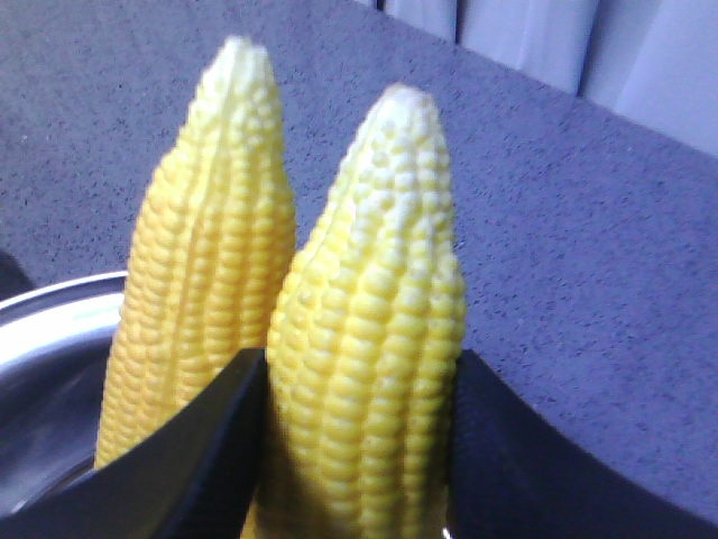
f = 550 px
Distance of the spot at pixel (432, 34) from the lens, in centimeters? 49.4 centimeters.
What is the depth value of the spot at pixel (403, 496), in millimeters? 95 millimeters.
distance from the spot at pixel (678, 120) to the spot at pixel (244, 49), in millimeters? 369 millimeters.
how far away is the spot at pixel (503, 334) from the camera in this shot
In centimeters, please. 32.2 centimeters.
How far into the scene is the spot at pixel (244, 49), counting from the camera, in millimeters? 110 millimeters.
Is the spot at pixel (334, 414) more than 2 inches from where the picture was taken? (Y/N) Y.
